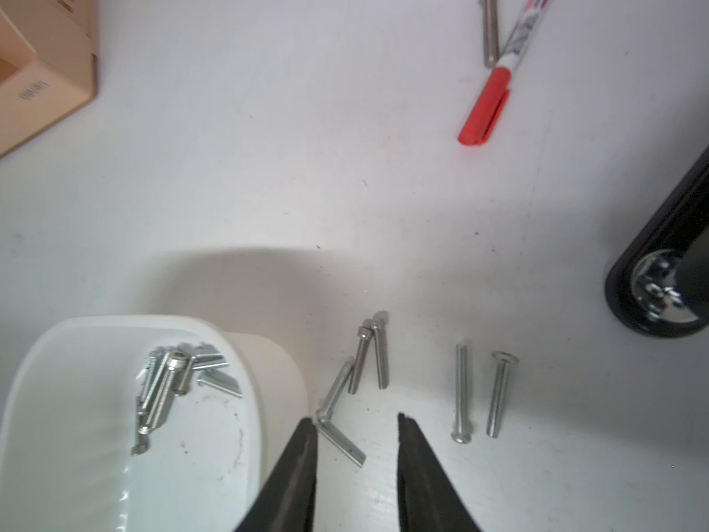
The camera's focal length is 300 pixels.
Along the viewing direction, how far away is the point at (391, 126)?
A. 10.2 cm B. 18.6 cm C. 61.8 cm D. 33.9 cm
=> B
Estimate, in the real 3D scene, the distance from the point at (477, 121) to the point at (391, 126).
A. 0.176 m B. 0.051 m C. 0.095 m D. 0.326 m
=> B
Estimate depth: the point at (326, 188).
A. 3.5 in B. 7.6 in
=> B
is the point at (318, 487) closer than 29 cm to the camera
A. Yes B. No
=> A
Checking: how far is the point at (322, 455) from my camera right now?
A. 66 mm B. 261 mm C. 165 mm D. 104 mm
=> C
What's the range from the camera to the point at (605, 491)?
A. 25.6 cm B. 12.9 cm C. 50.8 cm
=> B
